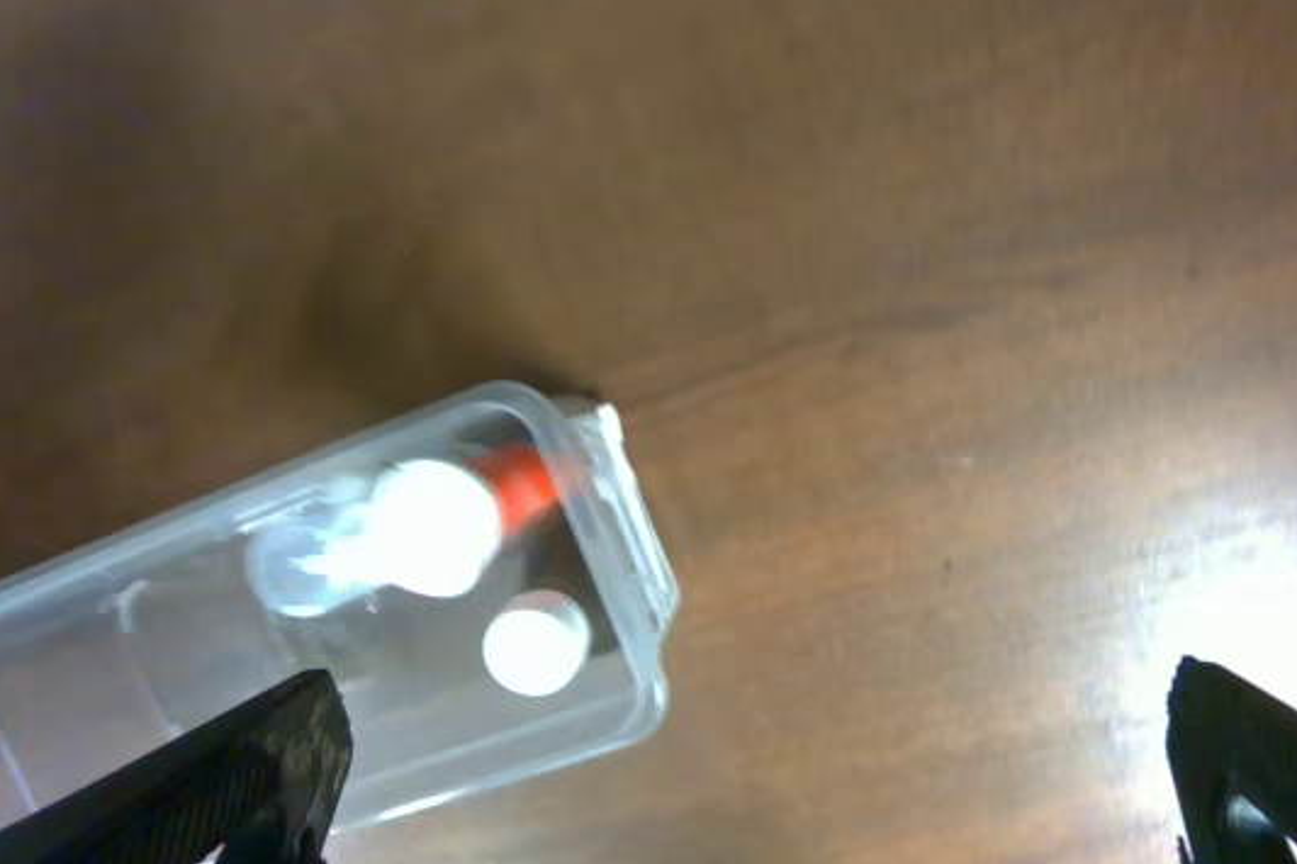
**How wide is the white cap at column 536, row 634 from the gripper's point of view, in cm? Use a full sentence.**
Width-wise, the white cap at column 536, row 634 comes in at 3.5 centimetres.

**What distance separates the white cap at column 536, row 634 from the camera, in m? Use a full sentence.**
The white cap at column 536, row 634 appears at a camera distance of 0.255 metres.

